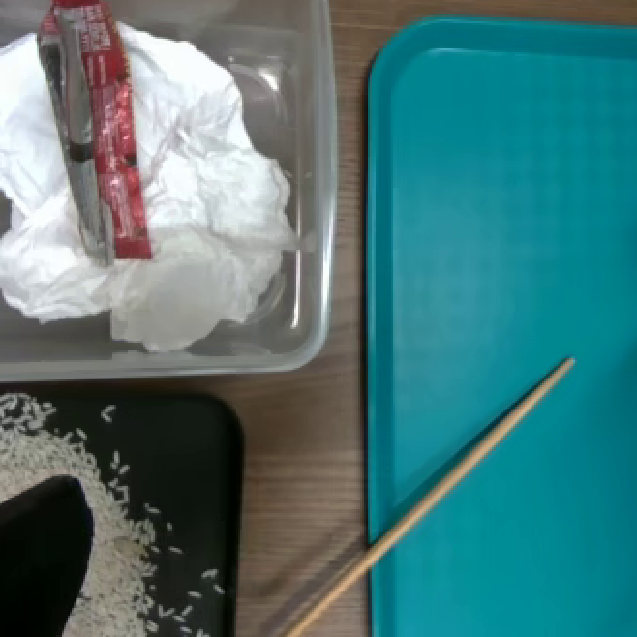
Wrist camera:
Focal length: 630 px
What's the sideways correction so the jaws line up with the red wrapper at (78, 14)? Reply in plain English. The lateral move that lines the hand up with the red wrapper at (78, 14) is 12.5 cm to the left.
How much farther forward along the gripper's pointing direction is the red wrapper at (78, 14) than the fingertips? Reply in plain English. For the fingertips to be even with the red wrapper at (78, 14), the arm must advance 20.1 cm.
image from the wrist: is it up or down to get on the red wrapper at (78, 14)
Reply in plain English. As shown by the wrist cam, the gripper reaches the red wrapper at (78, 14) in aim by moving up.
